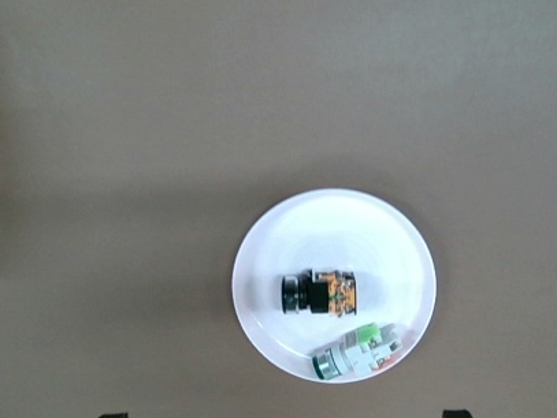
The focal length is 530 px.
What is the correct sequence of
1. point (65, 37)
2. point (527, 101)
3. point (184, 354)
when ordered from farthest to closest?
1. point (184, 354)
2. point (65, 37)
3. point (527, 101)

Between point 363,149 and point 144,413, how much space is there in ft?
1.121

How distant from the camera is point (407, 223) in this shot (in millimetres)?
458

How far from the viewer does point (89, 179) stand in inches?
19.70

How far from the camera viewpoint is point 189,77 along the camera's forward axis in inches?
18.65

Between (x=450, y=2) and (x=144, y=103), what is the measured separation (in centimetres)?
27.7

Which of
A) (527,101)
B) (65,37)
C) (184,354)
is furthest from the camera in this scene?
(184,354)

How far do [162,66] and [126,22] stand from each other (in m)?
0.047

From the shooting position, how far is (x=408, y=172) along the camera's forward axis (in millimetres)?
466

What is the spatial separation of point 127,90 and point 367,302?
0.946 feet

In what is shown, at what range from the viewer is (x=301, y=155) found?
475 mm

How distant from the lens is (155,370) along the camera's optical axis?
1.733 feet

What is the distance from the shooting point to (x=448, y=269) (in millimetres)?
478

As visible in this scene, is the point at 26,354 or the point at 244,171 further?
the point at 26,354

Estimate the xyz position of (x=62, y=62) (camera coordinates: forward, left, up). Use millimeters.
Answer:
(484, 189, 129)

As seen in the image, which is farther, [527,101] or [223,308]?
[223,308]

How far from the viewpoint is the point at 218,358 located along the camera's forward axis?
519mm

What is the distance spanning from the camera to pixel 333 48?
1.493 ft

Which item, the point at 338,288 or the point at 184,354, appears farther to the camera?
the point at 184,354

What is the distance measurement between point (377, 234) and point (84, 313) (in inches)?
11.53

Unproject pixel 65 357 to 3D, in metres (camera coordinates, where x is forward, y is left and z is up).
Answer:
(0.536, 0.211, -0.148)

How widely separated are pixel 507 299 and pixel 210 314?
0.923ft

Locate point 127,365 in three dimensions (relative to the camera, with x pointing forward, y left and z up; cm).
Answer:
(53.1, 14.8, -15.6)
